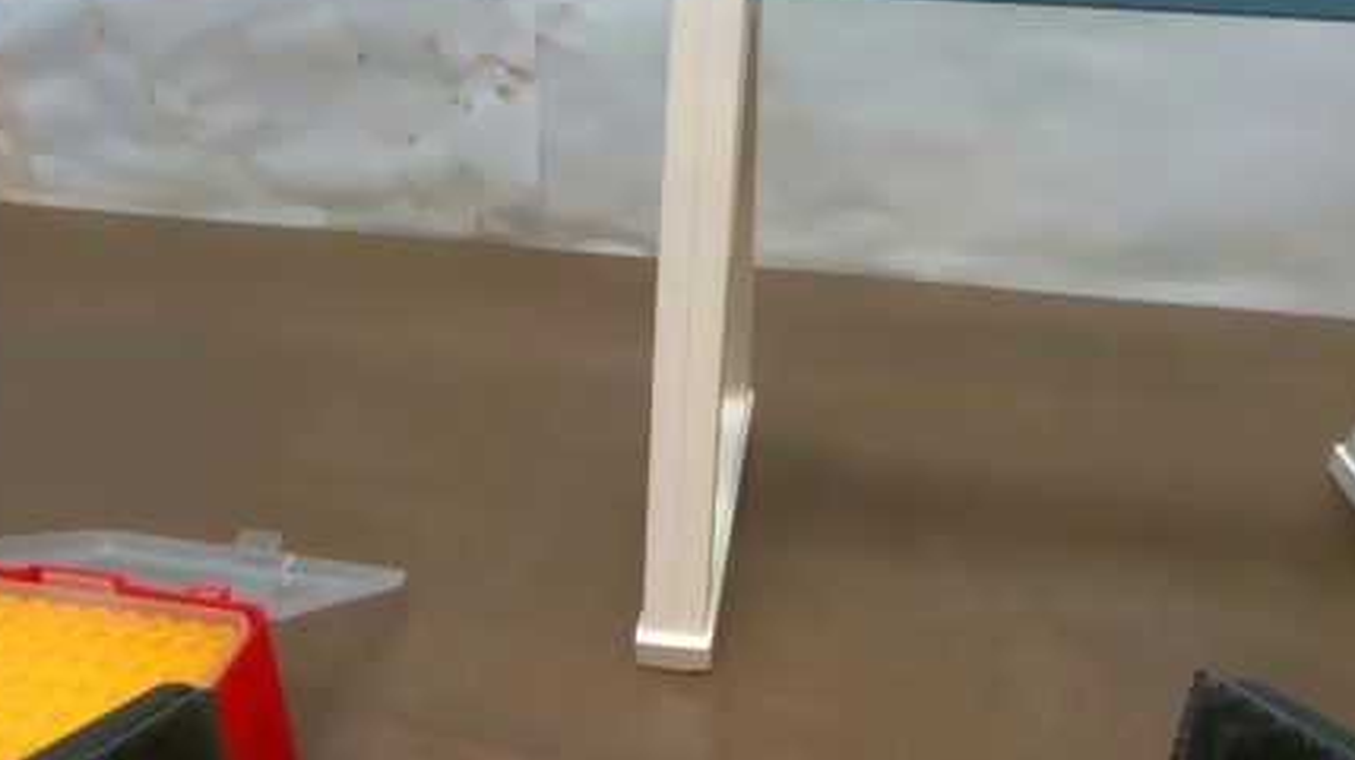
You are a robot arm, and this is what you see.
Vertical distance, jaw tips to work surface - 184 mm
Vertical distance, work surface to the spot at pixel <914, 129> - 89 mm
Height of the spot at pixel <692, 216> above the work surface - 148 mm
